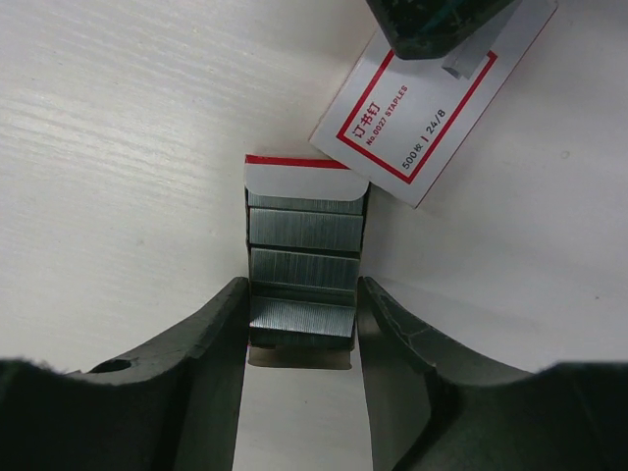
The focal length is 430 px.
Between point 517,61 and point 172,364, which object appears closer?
point 172,364

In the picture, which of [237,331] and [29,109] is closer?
[237,331]

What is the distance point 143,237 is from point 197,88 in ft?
0.176

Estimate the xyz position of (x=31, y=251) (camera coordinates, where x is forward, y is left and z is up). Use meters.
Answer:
(0.145, 0.098, -0.006)

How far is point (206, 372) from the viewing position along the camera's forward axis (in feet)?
0.254

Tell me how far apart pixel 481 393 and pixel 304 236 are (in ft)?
0.310

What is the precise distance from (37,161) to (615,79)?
0.185 metres

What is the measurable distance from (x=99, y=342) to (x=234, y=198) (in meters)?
0.078

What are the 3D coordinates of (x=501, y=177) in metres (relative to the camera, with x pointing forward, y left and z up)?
(0.143, -0.063, 0.020)

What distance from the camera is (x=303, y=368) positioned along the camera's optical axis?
0.152m

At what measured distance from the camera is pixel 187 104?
130 mm

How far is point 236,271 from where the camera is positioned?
0.151 metres

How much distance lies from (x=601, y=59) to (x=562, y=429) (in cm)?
13.9

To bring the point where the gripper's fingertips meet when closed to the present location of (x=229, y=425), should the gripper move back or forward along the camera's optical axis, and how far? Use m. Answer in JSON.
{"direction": "back", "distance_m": 0.050}

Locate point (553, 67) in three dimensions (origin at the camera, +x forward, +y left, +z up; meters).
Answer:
(0.131, -0.074, 0.052)

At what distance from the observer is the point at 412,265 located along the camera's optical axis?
0.153 metres

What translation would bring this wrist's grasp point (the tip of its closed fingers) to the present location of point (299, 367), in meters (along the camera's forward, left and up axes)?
(0.002, 0.001, -0.030)

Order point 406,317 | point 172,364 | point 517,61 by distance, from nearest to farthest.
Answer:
point 172,364 < point 406,317 < point 517,61

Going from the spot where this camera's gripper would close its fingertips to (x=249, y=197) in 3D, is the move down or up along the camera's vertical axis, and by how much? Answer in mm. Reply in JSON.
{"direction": "up", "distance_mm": 29}

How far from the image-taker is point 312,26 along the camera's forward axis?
124 mm

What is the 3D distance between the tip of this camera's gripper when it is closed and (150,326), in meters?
0.060

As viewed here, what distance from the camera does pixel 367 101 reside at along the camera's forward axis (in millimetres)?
125

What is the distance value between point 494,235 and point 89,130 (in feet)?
0.458

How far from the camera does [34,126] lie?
13.1 centimetres

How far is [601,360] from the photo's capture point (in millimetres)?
172

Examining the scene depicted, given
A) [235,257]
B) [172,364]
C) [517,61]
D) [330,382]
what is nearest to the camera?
[172,364]

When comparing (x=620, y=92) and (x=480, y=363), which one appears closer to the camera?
(x=480, y=363)
